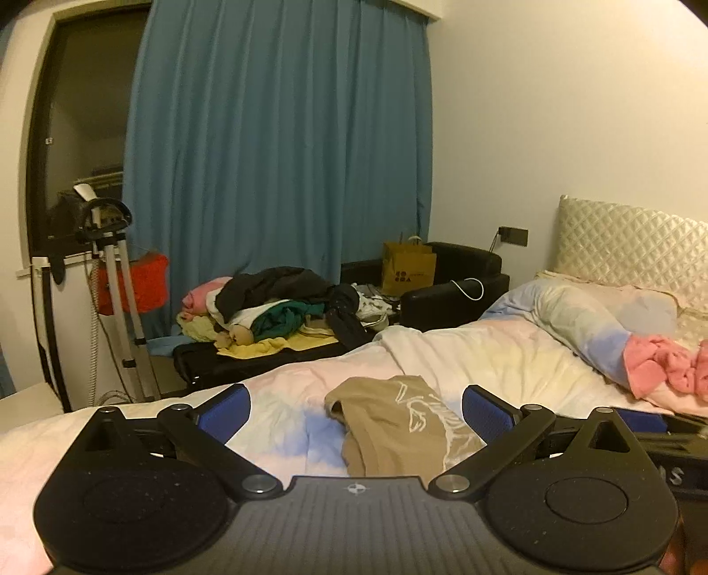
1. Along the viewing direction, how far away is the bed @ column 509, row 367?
28.5 in
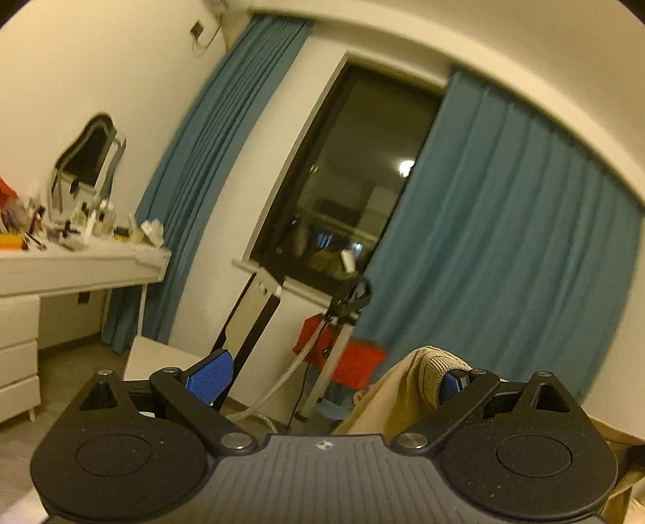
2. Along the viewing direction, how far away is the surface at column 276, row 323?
65.0 in
